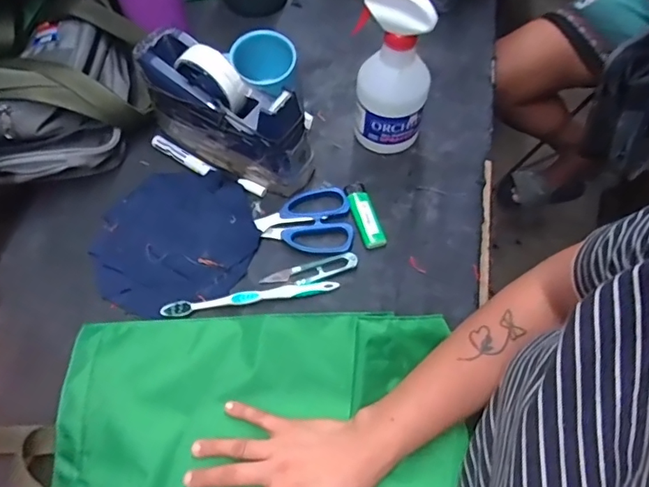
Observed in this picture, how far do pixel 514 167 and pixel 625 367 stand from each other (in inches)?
47.10

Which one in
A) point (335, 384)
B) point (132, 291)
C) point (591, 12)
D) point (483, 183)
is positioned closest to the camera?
point (335, 384)

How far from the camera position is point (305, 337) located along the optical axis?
47.4 cm

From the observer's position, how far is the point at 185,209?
0.560m

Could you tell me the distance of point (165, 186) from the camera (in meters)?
0.581

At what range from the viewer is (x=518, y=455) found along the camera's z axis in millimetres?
257

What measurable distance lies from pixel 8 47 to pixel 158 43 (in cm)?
18.7

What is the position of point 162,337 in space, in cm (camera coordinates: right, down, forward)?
(-15.7, 9.1, 47.8)

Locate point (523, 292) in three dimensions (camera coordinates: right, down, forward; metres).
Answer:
(0.159, 0.039, 0.403)

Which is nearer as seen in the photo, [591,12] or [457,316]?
[457,316]

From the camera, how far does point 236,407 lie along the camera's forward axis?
1.485 ft

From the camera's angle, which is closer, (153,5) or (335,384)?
(335,384)

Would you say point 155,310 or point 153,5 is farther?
point 153,5

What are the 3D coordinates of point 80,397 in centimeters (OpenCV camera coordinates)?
(-22.2, 14.0, 44.6)

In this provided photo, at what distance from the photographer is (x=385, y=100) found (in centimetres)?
53.0

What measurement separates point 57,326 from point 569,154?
3.768ft

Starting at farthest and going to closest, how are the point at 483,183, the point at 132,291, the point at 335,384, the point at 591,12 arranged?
the point at 591,12 → the point at 483,183 → the point at 132,291 → the point at 335,384

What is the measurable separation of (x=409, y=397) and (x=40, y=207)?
0.451 metres

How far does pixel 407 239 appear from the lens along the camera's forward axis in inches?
21.47

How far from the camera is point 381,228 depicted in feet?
1.794

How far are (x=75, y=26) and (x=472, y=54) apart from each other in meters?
0.507

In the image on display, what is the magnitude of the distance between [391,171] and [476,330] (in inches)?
9.71

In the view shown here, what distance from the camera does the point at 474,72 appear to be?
0.673 metres
